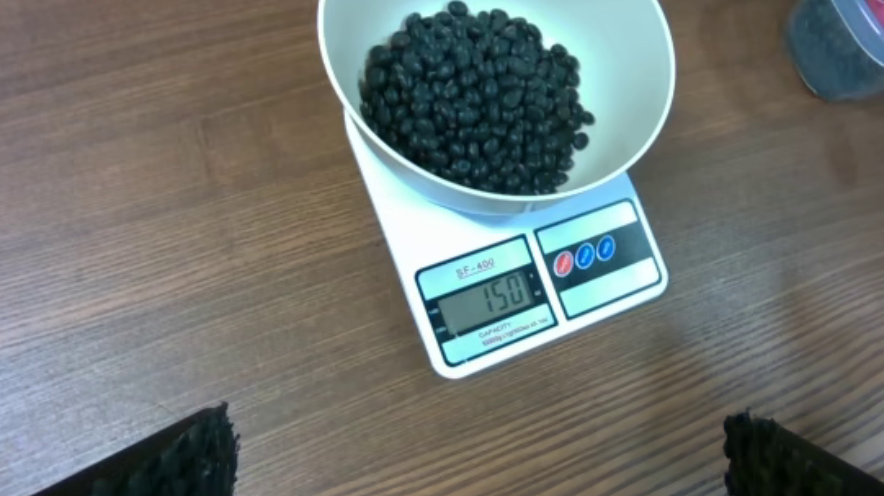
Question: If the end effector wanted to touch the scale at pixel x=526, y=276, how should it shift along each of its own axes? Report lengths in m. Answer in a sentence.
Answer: The hand-frame displacement from the fingertips to the scale at pixel x=526, y=276 is 0.019 meters right, 0.071 meters down and 0.194 meters forward.

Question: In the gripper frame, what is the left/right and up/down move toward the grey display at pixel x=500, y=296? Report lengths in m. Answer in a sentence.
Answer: The gripper should go 0.004 meters right and 0.078 meters down.

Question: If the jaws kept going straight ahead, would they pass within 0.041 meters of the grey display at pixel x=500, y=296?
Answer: no

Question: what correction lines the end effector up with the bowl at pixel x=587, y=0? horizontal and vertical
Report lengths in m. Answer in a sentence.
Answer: It needs 0.053 meters right and 0.070 meters up.

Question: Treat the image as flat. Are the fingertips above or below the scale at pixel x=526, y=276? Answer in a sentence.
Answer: The fingertips appear below the scale at pixel x=526, y=276 in the image.

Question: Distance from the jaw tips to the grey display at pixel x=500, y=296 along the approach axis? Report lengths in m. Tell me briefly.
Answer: Approximately 0.184 meters.

